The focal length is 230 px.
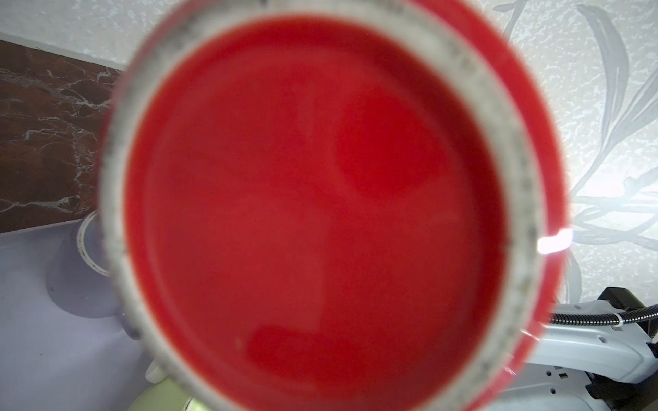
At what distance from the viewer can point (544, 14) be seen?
0.49 metres

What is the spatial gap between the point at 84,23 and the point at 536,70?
0.84 metres

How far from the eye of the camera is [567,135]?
507mm

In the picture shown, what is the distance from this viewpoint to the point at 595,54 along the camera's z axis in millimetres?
469

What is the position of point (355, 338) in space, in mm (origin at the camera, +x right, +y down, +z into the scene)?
(6, 29, 53)

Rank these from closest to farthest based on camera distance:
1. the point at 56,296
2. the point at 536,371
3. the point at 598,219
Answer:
the point at 56,296 → the point at 536,371 → the point at 598,219

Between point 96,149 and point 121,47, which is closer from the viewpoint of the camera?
point 96,149

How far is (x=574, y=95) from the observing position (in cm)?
49.2

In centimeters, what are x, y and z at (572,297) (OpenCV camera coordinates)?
(58.9, 20.9, 55.4)

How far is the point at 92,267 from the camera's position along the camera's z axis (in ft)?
0.61

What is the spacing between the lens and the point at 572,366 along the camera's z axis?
25.7 centimetres

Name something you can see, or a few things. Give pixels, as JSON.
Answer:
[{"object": "upturned lavender mug", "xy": [81, 271]}]

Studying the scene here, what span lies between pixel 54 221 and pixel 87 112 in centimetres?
16.1

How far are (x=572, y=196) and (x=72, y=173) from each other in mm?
895

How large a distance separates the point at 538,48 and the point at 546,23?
0.04 meters

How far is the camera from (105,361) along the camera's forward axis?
8.81 inches

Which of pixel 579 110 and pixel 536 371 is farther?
pixel 579 110

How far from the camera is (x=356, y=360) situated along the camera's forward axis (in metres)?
0.07
